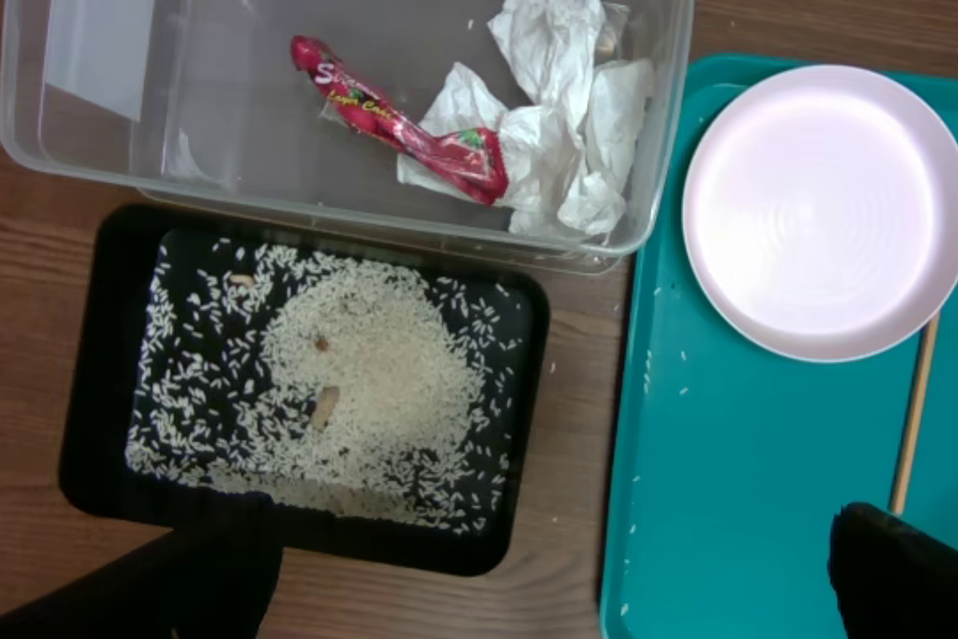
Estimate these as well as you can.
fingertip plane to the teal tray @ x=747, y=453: 237 millimeters
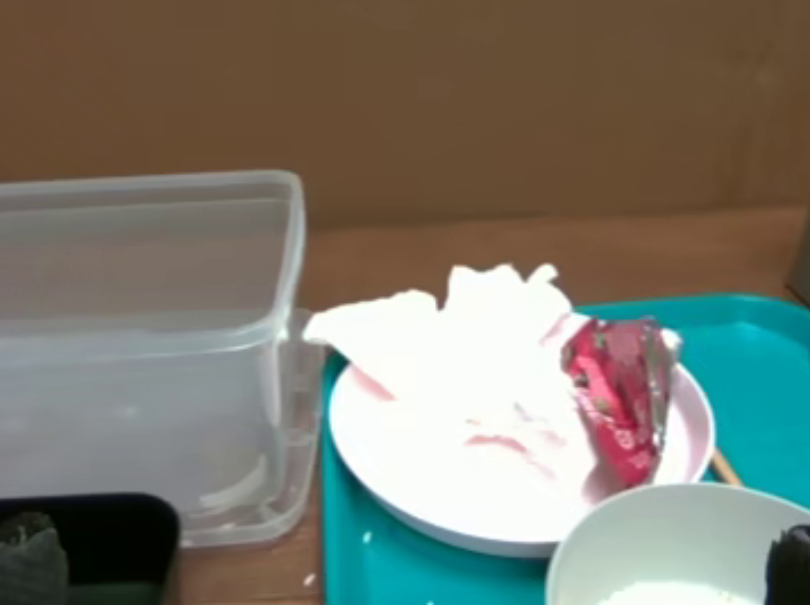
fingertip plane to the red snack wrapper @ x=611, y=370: 259 millimeters
